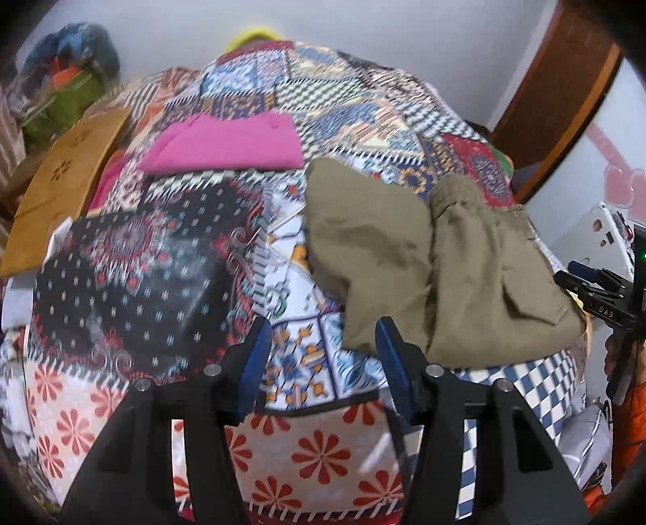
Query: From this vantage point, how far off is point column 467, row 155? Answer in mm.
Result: About 387 mm
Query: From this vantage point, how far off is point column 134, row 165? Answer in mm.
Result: About 296 mm
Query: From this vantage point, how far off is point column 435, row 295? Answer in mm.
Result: About 162 mm
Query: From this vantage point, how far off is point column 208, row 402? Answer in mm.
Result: About 59 mm
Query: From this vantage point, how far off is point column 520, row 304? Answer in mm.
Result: About 136 mm
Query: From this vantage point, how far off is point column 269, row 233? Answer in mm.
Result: About 255 mm
